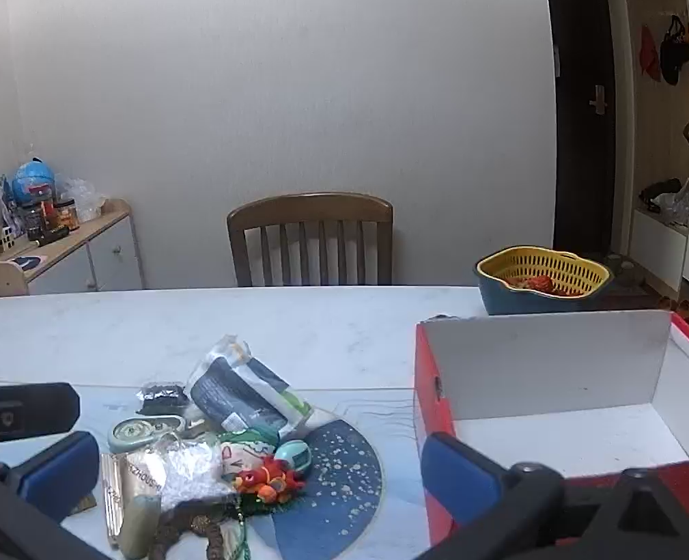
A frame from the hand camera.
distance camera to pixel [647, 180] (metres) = 2.8
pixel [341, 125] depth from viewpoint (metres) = 1.4
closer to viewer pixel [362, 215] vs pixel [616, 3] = pixel [362, 215]
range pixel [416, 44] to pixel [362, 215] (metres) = 0.5
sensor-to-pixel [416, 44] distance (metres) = 1.3
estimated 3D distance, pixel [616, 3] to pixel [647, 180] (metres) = 1.1
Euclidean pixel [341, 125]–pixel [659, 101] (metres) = 2.5
